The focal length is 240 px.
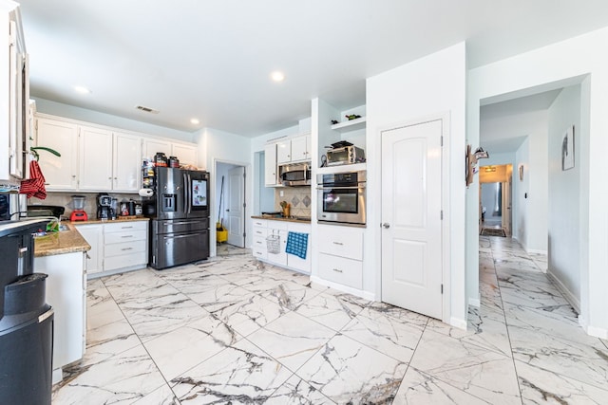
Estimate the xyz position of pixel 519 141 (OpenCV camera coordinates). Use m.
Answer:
(5.03, -1.42, 5.51)

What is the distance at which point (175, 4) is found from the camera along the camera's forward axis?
1.72m

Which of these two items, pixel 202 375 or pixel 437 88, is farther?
pixel 437 88

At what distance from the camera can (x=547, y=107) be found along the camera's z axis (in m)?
3.64

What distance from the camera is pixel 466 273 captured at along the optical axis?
91.6 inches

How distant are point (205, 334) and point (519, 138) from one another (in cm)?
684

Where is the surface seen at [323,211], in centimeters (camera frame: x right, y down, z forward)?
(27, 13, 324)

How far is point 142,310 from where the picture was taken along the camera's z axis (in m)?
2.45

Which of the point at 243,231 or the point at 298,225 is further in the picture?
the point at 243,231

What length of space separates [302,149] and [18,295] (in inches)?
137

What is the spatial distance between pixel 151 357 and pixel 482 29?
3.68 metres

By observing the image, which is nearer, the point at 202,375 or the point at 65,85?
the point at 202,375

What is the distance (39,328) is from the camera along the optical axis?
1097 mm

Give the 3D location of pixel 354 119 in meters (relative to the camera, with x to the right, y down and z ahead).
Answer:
(0.71, -1.17, 3.31)

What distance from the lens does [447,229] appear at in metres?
2.21

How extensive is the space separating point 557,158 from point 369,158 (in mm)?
2605

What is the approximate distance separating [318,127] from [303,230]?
153cm

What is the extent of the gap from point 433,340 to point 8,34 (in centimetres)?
340

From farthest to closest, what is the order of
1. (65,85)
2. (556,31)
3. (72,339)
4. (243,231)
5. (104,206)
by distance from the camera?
(243,231), (104,206), (65,85), (556,31), (72,339)

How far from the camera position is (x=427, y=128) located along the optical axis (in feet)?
7.68

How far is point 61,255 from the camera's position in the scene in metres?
1.50

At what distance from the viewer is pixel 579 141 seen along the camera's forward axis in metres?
2.39

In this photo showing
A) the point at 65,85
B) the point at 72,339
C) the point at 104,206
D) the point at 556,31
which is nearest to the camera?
the point at 72,339
